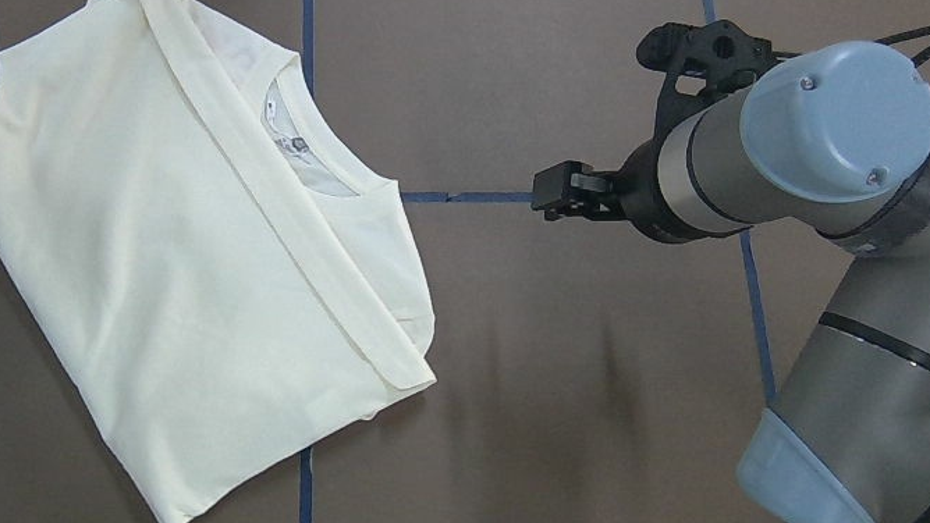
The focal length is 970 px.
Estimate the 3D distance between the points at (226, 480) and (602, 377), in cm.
33.3
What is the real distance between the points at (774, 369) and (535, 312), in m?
0.212
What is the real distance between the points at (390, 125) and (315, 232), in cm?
14.4
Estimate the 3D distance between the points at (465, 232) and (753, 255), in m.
0.263
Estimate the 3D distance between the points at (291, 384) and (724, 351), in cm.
38.0
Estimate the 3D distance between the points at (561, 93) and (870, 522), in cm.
53.7
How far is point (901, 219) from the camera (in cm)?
48.9
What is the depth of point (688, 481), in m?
0.809
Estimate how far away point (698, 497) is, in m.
0.802
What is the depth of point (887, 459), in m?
0.501
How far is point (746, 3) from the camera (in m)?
0.980
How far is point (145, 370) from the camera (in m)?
0.815
